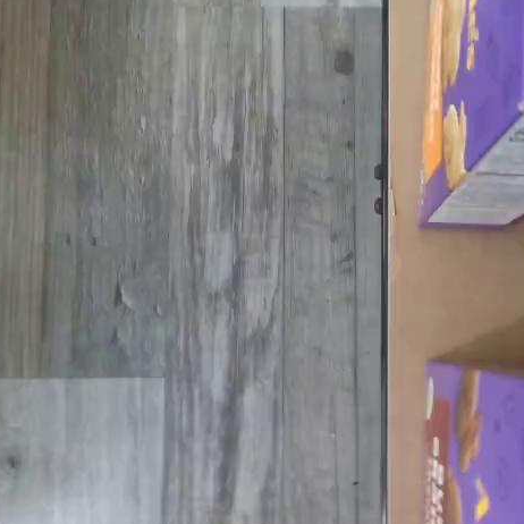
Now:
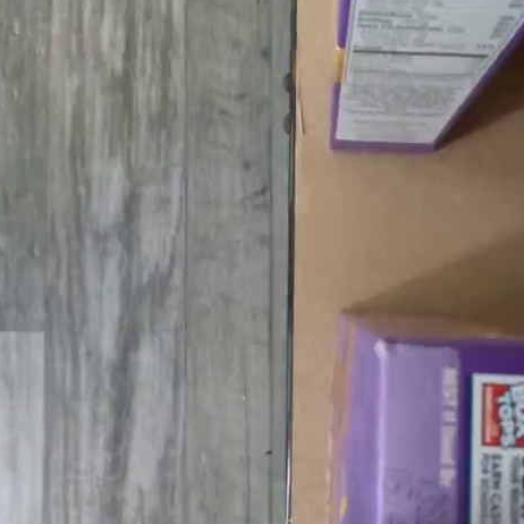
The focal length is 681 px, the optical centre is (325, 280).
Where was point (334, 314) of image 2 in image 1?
[421, 364]
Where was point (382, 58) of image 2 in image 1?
[494, 177]
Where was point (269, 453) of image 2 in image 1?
[355, 483]
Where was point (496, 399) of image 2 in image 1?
out of view
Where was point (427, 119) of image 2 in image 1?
[508, 210]
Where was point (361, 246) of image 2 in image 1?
[444, 307]
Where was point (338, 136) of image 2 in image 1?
[431, 220]
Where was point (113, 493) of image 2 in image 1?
[222, 520]
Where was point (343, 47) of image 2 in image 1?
[469, 170]
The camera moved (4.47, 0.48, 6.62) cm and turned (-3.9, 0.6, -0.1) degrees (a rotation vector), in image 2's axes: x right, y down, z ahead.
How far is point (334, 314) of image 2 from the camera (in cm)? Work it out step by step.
Same point in image 1: (421, 364)
Lens distortion: small
Without the rotation = (421, 364) rotated by (3.9, -0.6, 0.1) degrees = (413, 317)
Shift in x = 413 − 334 = 79 px
Pixels from centre = 413 − 325 = 88 px
Depth = (focal length × move right − pixels from centre × move ahead) ÷ shift = (681 × 4.47 − 88 × 6.62) ÷ 79 = (3044.07 − 582.56) ÷ 79 = 2461.51 ÷ 79 = 31.2 cm
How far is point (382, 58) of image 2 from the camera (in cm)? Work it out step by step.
Same point in image 1: (494, 177)
Lens distortion: small
Without the rotation = (494, 177) rotated by (3.9, -0.6, 0.1) degrees = (489, 130)
Shift in x = 489 − 382 = 107 px
Pixels from centre = 489 − 325 = 164 px
Depth = (focal length × move right − pixels from centre × move ahead) ÷ shift = (681 × 4.47 − 164 × 6.62) ÷ 107 = (3044.07 − 1085.68) ÷ 107 = 1958.39 ÷ 107 = 18.3 cm
